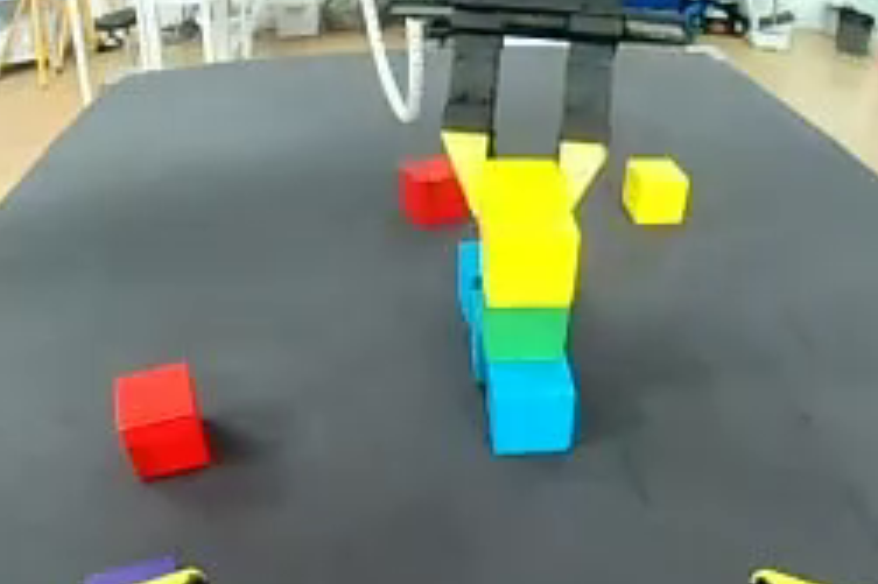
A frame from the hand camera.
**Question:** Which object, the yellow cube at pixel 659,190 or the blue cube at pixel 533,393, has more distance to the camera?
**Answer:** yellow cube

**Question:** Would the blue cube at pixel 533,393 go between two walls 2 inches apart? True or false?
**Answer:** true

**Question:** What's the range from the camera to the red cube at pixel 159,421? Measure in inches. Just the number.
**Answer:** 9.7

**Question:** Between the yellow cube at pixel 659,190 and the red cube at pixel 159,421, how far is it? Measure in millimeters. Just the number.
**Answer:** 306

